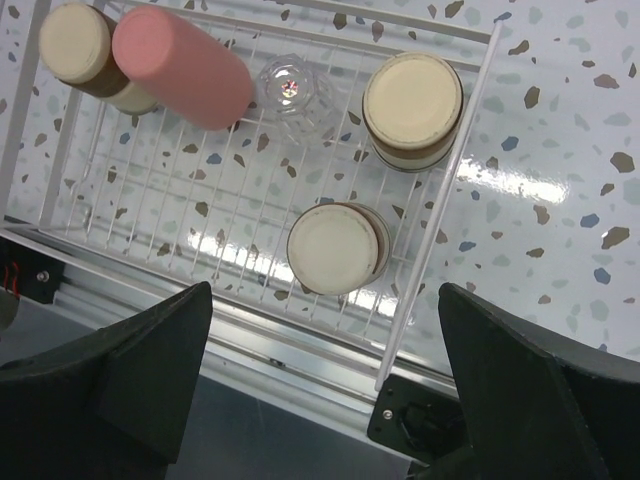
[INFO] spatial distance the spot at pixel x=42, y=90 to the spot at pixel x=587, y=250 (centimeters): 64.0
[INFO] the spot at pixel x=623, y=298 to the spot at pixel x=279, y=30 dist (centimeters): 42.5
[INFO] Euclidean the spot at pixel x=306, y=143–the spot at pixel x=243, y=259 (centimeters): 14.2
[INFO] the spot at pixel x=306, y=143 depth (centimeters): 39.7
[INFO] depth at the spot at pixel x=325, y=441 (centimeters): 41.4
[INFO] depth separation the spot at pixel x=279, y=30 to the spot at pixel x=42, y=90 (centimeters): 7.4
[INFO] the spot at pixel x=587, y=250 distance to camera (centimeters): 35.6
